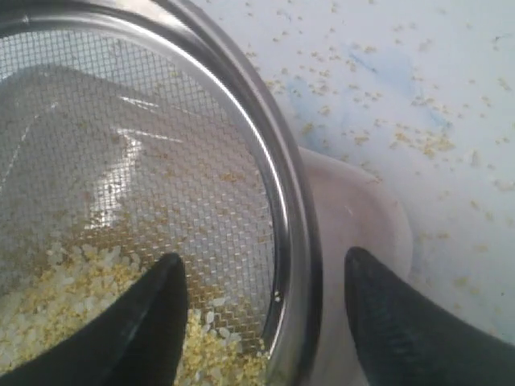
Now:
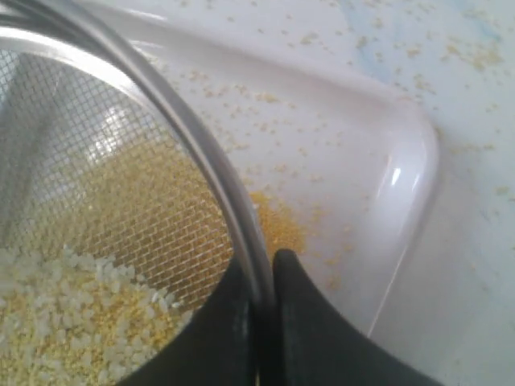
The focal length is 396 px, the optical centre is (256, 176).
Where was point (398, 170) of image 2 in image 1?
hidden
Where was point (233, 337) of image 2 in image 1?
on the gripper
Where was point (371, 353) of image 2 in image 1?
on the gripper
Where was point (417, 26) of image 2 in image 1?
[364, 113]
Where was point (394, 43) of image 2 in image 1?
[342, 129]
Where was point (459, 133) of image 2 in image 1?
[413, 222]
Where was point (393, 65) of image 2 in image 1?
[342, 152]
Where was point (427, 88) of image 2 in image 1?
[377, 175]
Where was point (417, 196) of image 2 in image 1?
hidden
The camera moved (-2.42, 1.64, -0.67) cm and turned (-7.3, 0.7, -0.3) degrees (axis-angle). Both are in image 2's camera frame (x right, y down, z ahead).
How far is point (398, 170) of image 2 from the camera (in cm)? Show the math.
In image 1: hidden, so can't triangulate
Depth by eye ≈ 17.0 cm
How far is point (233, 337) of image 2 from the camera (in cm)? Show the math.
In image 1: it moves with the camera, so can't triangulate
Depth by eye ≈ 7.4 cm
